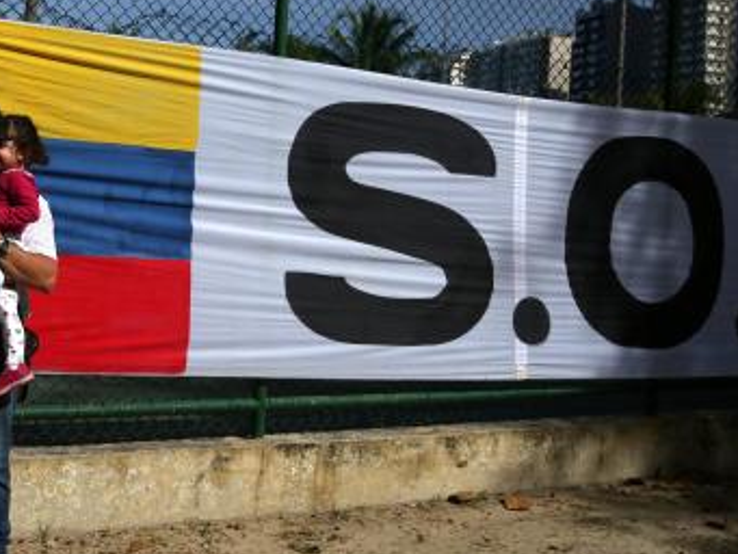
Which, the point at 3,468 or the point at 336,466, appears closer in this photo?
the point at 3,468

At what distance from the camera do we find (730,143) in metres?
6.55

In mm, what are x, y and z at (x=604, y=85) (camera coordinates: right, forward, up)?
(1377, 6427, 1131)

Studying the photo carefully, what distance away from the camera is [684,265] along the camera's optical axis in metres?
6.36

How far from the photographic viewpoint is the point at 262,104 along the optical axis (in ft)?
15.9

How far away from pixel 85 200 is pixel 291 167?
3.31ft

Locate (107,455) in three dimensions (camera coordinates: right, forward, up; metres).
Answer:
(-1.09, 4.36, -0.75)

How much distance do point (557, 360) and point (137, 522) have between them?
8.22 ft

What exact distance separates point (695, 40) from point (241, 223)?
135 inches

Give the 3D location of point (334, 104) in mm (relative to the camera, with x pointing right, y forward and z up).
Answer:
(-166, 5064, 823)

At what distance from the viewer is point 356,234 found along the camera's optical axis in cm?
515

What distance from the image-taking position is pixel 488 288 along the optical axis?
560 cm

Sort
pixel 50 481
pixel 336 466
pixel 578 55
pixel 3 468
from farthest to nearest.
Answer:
pixel 578 55
pixel 336 466
pixel 50 481
pixel 3 468

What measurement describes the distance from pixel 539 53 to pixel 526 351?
1.68 meters

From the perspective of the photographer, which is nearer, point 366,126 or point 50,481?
point 50,481

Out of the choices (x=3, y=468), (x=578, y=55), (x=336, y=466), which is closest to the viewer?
(x=3, y=468)

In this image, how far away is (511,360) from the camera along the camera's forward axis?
5700 mm

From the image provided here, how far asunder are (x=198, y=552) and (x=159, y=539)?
20cm

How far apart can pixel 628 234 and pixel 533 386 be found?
1.01 meters

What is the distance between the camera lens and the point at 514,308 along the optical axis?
18.7 feet

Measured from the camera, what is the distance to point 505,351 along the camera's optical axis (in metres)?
5.67

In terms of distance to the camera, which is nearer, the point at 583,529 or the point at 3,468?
the point at 3,468

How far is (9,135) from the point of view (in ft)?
11.5
